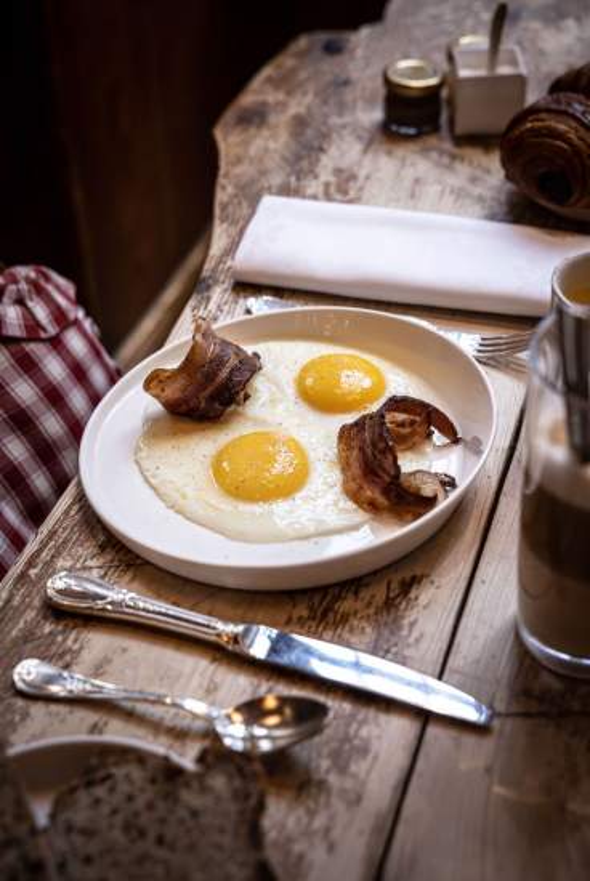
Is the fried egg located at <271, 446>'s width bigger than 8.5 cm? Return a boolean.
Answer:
True
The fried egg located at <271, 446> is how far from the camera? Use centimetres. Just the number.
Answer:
79.7
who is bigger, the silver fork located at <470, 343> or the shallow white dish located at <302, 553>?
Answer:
shallow white dish
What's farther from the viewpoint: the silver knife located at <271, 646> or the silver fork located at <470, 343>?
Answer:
silver fork
